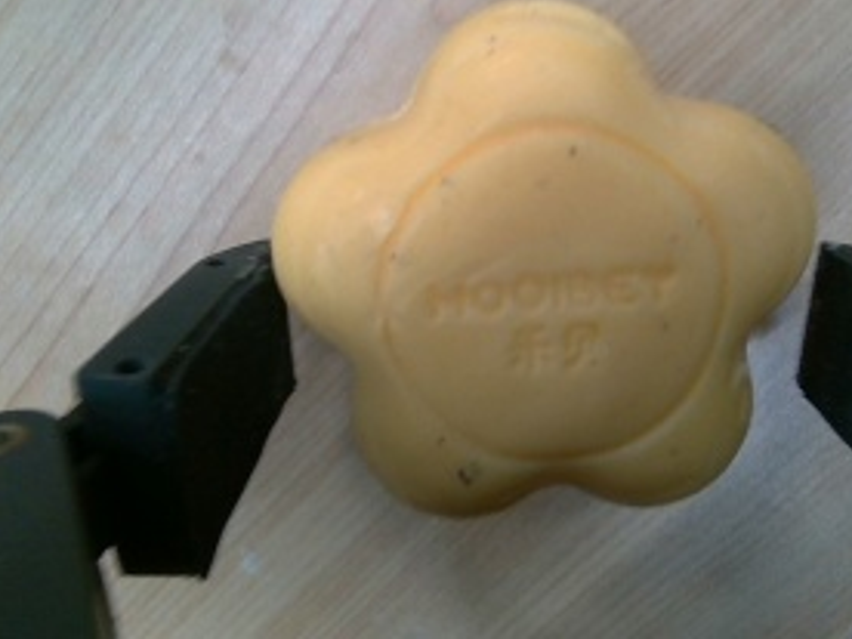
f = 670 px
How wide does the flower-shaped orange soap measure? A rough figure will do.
5 centimeters
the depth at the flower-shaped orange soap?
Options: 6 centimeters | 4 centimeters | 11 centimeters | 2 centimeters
6 centimeters
